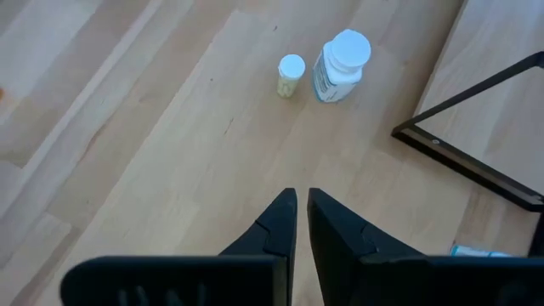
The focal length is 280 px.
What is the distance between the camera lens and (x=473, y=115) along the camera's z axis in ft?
1.03

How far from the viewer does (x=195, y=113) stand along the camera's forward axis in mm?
322

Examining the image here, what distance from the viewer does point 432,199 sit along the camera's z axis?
337 millimetres

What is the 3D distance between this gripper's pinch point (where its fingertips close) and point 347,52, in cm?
20.7

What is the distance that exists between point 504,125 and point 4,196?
55.3 centimetres

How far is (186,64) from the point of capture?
333mm

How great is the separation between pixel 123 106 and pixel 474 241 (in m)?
0.45

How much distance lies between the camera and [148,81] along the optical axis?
1.060 feet

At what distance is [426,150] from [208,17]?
0.32 m

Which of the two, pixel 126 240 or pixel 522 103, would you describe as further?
pixel 522 103

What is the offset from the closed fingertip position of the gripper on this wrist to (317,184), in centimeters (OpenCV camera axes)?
(4.1, 1.6, 21.4)

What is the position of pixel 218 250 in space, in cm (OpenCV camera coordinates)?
(-6.0, 10.3, 29.8)

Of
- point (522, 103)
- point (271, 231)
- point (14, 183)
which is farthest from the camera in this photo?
point (522, 103)

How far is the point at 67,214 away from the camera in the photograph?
28.6 cm

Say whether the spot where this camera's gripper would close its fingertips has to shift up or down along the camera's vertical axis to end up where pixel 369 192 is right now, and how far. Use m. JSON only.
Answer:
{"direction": "down", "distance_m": 0.026}

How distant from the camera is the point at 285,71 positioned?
0.920 feet

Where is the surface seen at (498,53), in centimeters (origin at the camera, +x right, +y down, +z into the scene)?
(27.4, -12.3, 33.2)

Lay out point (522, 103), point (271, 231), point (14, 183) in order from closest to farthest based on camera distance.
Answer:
point (271, 231), point (14, 183), point (522, 103)

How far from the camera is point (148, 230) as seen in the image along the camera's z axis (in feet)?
0.96

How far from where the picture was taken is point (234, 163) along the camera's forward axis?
317 millimetres

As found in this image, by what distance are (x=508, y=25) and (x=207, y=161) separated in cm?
40.6

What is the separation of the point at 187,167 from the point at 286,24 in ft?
0.73

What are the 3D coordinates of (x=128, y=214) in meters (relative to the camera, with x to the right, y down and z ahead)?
(-0.156, 0.064, 0.293)

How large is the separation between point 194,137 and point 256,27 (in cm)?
16.2

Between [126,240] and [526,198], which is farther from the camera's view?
[526,198]

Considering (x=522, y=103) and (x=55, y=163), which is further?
(x=522, y=103)

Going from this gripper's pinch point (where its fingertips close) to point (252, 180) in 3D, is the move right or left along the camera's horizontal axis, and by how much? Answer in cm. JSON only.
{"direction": "left", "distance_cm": 3.5}
